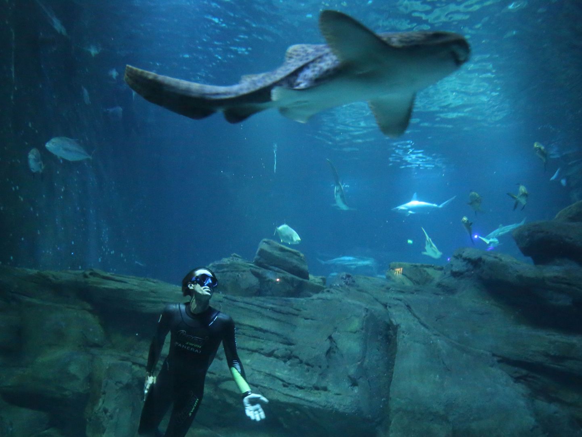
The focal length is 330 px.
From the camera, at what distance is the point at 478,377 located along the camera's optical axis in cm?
558

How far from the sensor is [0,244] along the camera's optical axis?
8753 millimetres

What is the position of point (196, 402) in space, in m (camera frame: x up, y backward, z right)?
(-1.98, -3.55, -1.02)

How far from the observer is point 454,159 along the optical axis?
3196 centimetres

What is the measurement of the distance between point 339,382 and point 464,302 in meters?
3.55

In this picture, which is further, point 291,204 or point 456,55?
point 291,204

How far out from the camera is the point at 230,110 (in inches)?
97.8

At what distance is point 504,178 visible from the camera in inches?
1552

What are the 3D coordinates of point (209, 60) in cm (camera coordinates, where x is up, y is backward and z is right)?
(798, -1662, -412)

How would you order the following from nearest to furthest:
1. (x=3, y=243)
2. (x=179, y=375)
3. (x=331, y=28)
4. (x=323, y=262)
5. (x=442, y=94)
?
(x=331, y=28) < (x=179, y=375) < (x=3, y=243) < (x=442, y=94) < (x=323, y=262)

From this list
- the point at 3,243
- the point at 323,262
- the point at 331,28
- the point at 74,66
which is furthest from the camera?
the point at 323,262

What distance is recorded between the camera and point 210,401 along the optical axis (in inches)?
218

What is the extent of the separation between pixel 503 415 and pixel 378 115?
194 inches

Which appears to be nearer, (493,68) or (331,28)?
(331,28)

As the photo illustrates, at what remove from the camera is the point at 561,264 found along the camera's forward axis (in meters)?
7.46

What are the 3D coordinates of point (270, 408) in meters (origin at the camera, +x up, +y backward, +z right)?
(-3.10, -5.39, -0.33)

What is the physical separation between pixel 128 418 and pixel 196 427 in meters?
1.09

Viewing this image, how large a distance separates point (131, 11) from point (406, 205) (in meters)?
18.1

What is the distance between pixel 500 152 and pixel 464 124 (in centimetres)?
875

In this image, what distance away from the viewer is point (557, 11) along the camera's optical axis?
37.6 ft

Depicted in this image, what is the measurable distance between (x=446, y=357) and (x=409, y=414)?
4.32ft

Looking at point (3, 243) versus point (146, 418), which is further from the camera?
point (3, 243)

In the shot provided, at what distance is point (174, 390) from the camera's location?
3531 mm
